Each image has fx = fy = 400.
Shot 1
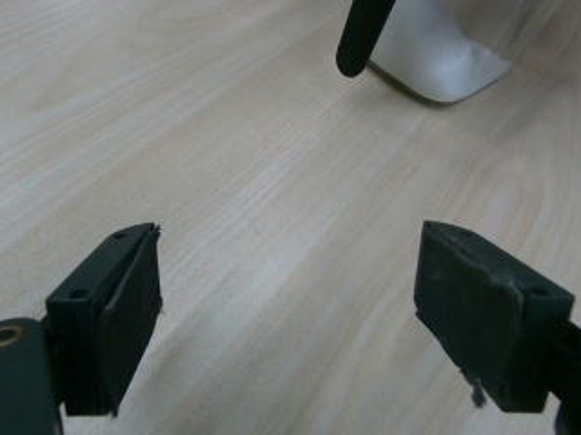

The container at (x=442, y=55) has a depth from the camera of 21.9 centimeters.
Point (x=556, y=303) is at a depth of 6.7 centimeters.
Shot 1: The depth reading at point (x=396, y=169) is 17.4 centimeters.
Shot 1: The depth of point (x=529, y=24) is 26.2 centimeters.
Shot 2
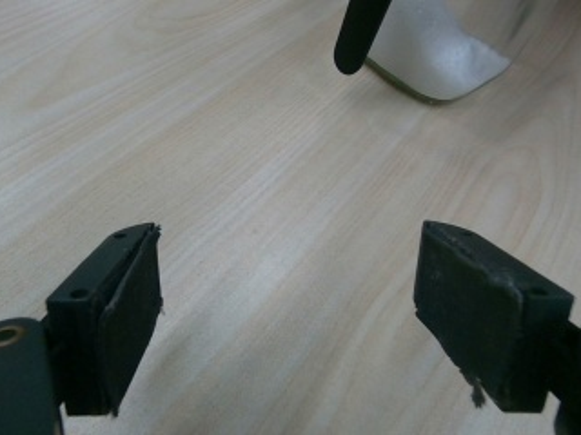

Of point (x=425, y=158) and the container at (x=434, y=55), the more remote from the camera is the container at (x=434, y=55).
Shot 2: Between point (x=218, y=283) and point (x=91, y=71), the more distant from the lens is point (x=91, y=71).
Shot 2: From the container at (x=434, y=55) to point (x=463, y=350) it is 18.0 centimeters.
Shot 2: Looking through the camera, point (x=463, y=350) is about 8.2 centimeters away.
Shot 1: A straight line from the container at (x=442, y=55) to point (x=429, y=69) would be 1.8 centimeters long.
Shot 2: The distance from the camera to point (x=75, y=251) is 13.0 centimeters.
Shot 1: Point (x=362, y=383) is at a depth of 12.1 centimeters.
